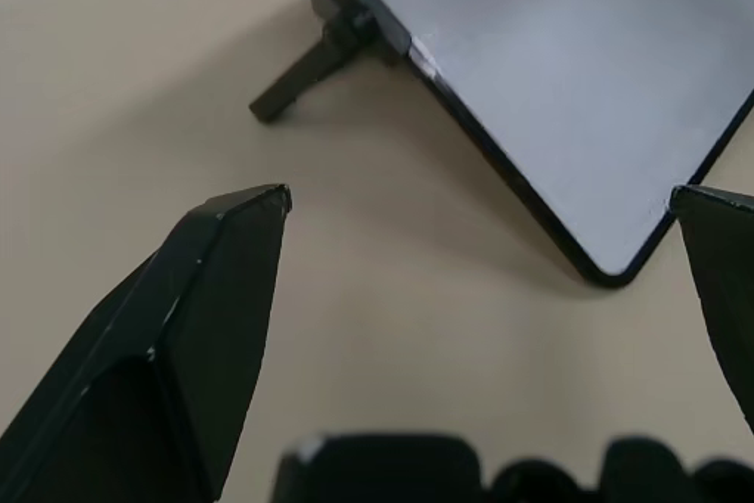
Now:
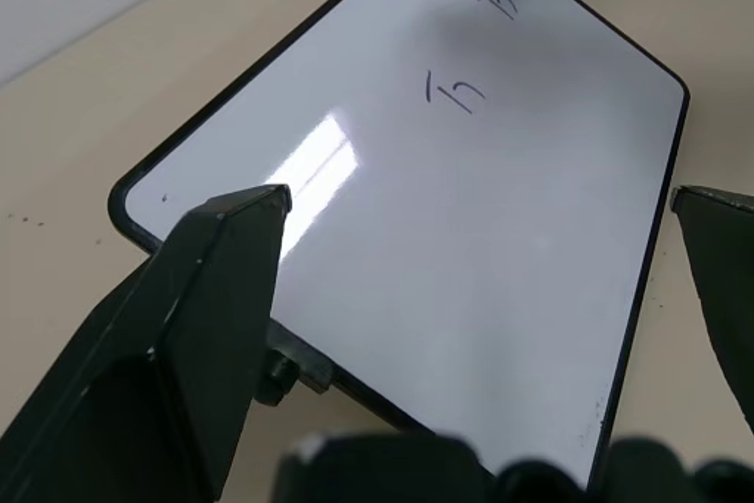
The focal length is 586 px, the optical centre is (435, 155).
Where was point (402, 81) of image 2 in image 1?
out of view
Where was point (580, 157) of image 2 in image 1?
out of view
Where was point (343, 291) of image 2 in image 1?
out of view
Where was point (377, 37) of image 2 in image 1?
out of view
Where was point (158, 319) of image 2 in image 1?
on the gripper
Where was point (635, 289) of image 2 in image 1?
[736, 114]
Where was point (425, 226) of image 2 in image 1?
out of view
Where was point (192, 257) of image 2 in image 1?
on the gripper
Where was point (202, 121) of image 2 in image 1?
out of view
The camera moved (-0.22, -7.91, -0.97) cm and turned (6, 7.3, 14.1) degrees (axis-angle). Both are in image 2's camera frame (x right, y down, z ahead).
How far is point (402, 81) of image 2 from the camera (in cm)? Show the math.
Same point in image 1: out of view, so can't triangulate
Depth ≈ 26.9 cm
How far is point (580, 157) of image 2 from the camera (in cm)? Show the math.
Same point in image 1: out of view, so can't triangulate
Depth ≈ 29.5 cm
